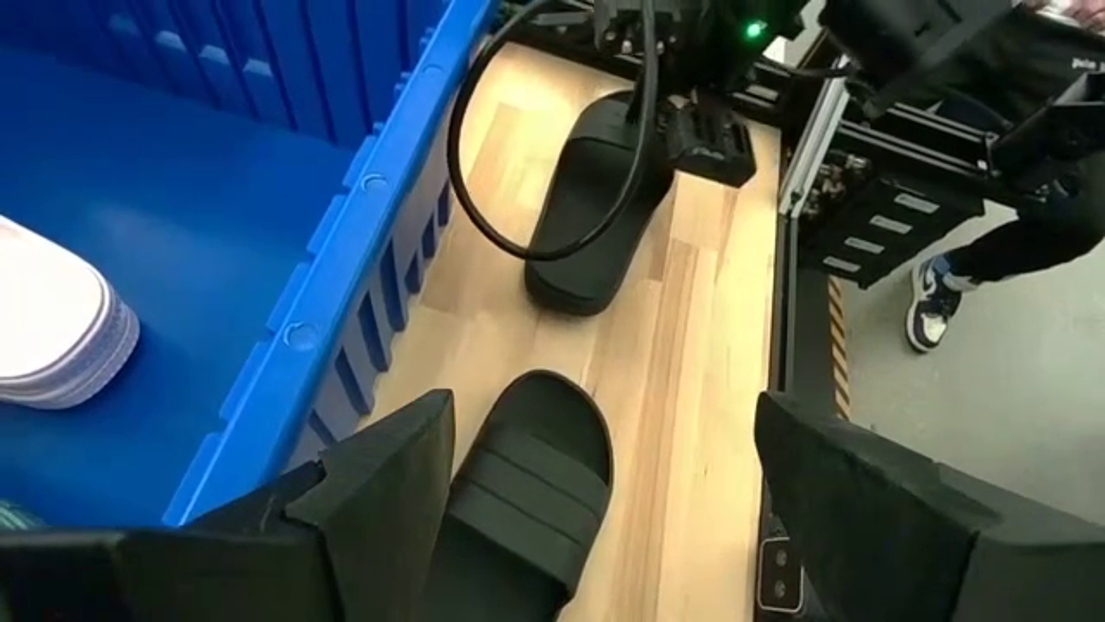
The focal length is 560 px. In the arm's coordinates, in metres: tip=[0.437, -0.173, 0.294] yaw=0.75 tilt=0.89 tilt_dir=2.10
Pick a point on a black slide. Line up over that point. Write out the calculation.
Black slide: at (536, 477)
Spot straight below the gripper: (467, 555)
Error right in the picture ≈ 0.033 m
Error up in the picture ≈ 0.040 m
Picture right, in the arm's axes = (cos(yaw), sin(yaw)) = (cos(0.75), sin(0.75)) = (0.732, 0.682)
Picture up, in the arm's axes = (-sin(yaw), cos(yaw)) = (-0.682, 0.732)
Move = error right · picture right + error up · picture up = 0.033 · (0.732, 0.682) + 0.040 · (-0.682, 0.732) = (-0.003, 0.052) m
Target = tip + move = (0.437, -0.173) + (-0.003, 0.052) = (0.434, -0.121) m
Length of the move = √((-0.003)² + 0.052²) = 0.052 m
Lined up before the move (within 0.02 m)? 0.052 ≥ 0.02, so no
